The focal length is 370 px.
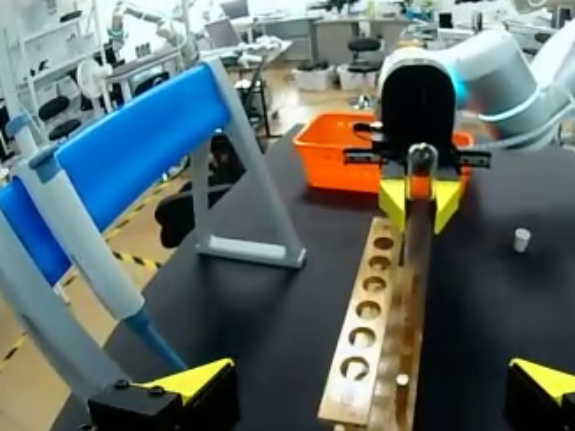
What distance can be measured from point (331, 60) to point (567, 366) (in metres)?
4.239

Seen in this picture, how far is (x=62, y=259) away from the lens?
8.37 inches

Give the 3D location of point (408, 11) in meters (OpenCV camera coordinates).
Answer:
(1.223, -2.287, 3.537)

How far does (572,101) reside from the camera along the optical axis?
0.394 m

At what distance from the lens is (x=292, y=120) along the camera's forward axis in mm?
3151

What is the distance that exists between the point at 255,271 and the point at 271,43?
86.85 inches

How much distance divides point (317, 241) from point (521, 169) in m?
0.431

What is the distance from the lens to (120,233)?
2141 mm

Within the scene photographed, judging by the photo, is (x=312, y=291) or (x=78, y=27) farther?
(x=78, y=27)

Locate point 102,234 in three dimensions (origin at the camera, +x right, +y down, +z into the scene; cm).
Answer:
(-117.8, 10.8, 215.6)

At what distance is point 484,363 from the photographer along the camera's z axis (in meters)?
0.319

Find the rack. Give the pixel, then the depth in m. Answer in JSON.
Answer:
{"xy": [378, 319], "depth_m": 0.294}

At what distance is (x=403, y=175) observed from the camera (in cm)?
28.5

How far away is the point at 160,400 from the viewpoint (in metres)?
0.076

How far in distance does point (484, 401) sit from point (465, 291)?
0.500ft

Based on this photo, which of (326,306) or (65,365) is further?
(326,306)

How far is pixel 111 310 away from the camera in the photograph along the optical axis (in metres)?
0.226

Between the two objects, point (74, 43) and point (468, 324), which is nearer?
point (468, 324)
